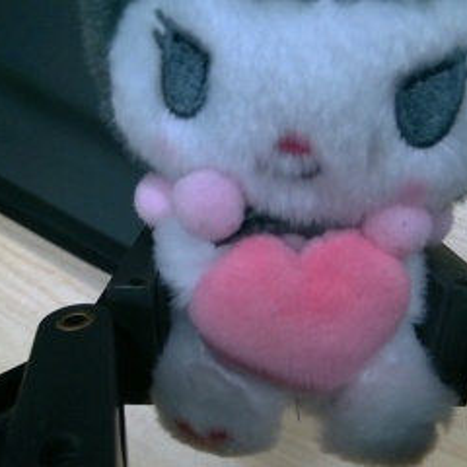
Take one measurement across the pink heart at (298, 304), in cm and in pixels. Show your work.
Actual size ≈ 2.7 cm
Opposite edges: (263, 375), (334, 234)
Size in pixels = √((334 - 263)² + (375 - 234)²) = 158 px
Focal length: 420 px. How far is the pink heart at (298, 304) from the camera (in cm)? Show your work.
Distance from the camera = focal length × actual size / size in pixels = 420 × 2.7 / 158 = 7.2 cm
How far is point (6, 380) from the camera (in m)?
0.067
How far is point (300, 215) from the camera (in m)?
0.071
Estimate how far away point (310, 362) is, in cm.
7.2
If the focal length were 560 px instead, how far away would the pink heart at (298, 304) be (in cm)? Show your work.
Distance from the camera = focal length × actual size / size in pixels = 560 × 2.7 / 158 = 9.6 cm
